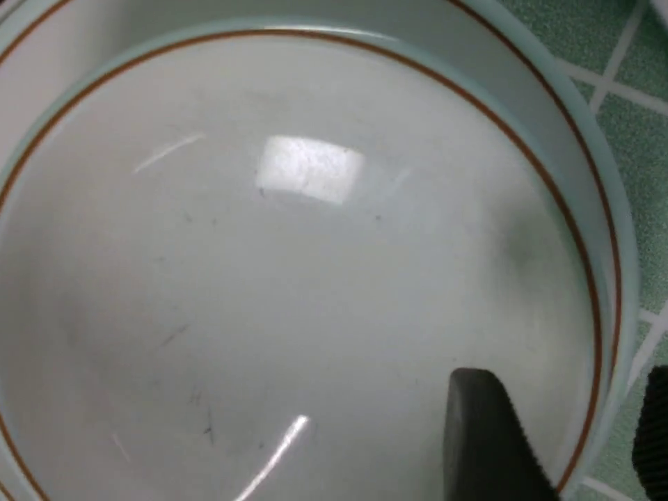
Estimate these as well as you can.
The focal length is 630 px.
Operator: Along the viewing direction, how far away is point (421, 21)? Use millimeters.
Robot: 140 millimetres.
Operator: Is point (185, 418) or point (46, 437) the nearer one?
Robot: Point (46, 437).
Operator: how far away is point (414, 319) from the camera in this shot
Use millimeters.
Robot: 157 millimetres.
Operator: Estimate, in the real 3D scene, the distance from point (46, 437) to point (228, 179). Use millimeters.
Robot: 72 millimetres.
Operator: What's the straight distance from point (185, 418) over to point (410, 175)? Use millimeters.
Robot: 84 millimetres.
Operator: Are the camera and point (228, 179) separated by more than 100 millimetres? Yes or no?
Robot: Yes.
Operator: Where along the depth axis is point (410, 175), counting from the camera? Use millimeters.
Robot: 151 millimetres.
